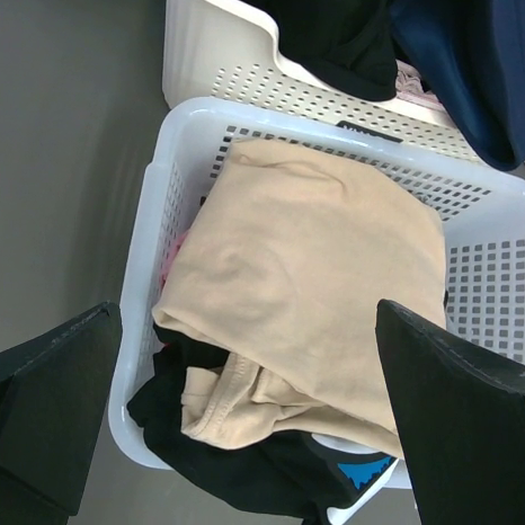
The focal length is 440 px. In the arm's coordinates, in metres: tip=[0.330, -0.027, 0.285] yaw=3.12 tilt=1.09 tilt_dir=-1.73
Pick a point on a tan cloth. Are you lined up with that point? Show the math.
Tan cloth: pixel (303, 237)
Going straight down, the gripper lands at: (190, 327)
Gap right in the picture ≈ 0.086 m
Gap up in the picture ≈ 0.070 m
Picture right, in the arm's axes = (cos(yaw), sin(yaw)) = (cos(3.12), sin(3.12)) = (-1.000, 0.022)
Picture up, in the arm's axes = (-sin(yaw), cos(yaw)) = (-0.022, -1.000)
Move = gap right · picture right + gap up · picture up = 0.086 · (-1.000, 0.022) + 0.070 · (-0.022, -1.000) = (-0.088, -0.068) m
Target = tip + move = (0.330, -0.027) + (-0.088, -0.068) = (0.242, -0.095) m
Distance to move = √((-0.088)² + (-0.068)²) = 0.111 m
Lined up (within 0.02 m)? 0.111 ≥ 0.02, so no
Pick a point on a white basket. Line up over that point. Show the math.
White basket: pixel (494, 214)
Going straight down, the gripper lands at: (190, 327)
Gap right in the picture ≈ 0.288 m
Gap up in the picture ≈ 0.109 m
Picture right, in the arm's axes = (cos(yaw), sin(yaw)) = (cos(3.12), sin(3.12)) = (-1.000, 0.022)
Picture up, in the arm's axes = (-sin(yaw), cos(yaw)) = (-0.022, -1.000)
Move = gap right · picture right + gap up · picture up = 0.288 · (-1.000, 0.022) + 0.109 · (-0.022, -1.000) = (-0.290, -0.103) m
Target = tip + move = (0.330, -0.027) + (-0.290, -0.103) = (0.040, -0.130) m
Distance to move = √((-0.290)² + (-0.103)²) = 0.308 m
Lined up before the move (within 0.02 m)? 0.308 ≥ 0.02, so no
